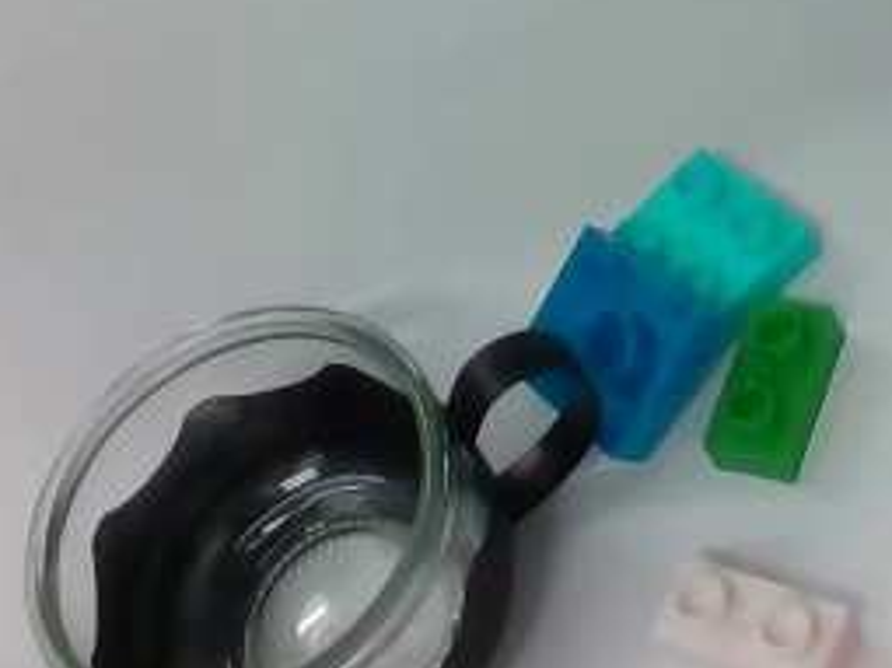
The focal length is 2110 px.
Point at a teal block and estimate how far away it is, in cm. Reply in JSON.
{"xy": [711, 229], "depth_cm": 39.9}
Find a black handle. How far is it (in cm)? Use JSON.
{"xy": [522, 358], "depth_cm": 36.2}
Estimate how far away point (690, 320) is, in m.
0.383
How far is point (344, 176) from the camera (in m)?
0.448
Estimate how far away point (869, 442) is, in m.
0.372
